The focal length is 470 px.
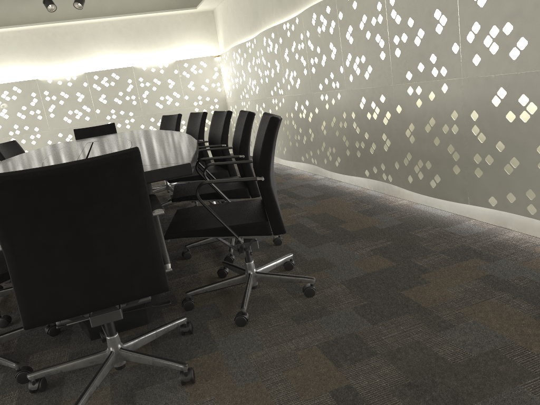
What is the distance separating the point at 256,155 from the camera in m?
2.05

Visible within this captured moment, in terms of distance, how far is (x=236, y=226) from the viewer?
1.77 metres

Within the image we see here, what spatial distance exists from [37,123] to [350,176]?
4.32 m

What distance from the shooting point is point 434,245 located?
2.27m

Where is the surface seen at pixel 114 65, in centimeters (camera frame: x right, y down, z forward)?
(-209, -184, 628)

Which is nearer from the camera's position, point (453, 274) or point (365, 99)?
point (453, 274)

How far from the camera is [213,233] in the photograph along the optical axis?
177 cm

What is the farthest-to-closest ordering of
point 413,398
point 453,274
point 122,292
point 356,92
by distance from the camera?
1. point 356,92
2. point 453,274
3. point 122,292
4. point 413,398

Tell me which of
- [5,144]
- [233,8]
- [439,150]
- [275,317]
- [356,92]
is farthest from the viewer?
[233,8]

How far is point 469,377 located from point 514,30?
144 cm

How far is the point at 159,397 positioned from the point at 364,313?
775 mm

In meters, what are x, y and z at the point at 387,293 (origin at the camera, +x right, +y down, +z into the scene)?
(0.47, 0.36, 1.86)

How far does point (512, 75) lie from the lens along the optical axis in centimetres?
199

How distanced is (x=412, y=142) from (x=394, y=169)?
22 centimetres

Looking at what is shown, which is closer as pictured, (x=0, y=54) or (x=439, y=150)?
(x=439, y=150)

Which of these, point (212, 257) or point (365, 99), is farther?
point (365, 99)

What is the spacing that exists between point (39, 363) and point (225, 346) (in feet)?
2.35

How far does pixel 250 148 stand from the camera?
602 centimetres

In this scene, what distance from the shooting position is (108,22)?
6.17m

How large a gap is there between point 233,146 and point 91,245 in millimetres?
1550

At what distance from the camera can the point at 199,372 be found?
1525 millimetres

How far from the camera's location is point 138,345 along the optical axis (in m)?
1.62

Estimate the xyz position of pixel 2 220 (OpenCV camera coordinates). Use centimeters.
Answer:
(-71, 5, 124)
